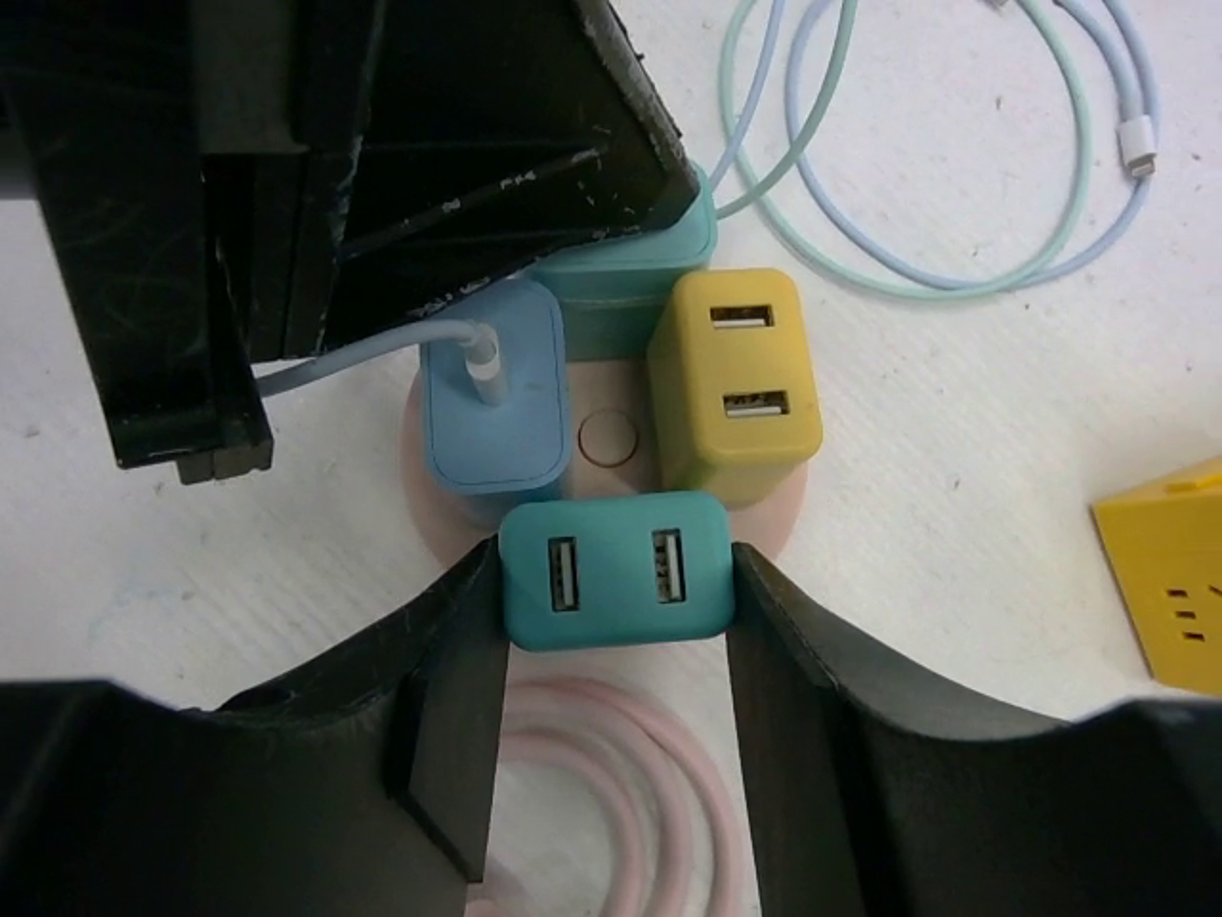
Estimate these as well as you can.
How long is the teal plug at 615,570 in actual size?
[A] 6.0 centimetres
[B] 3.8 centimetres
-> B
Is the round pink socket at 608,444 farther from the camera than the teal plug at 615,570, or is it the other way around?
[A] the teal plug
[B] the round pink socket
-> B
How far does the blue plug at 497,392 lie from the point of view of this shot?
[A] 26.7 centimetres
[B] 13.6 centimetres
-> B
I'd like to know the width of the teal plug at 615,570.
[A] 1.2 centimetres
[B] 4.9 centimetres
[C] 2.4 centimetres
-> C
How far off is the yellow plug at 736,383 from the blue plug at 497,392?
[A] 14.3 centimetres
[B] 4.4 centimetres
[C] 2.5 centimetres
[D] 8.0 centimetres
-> B
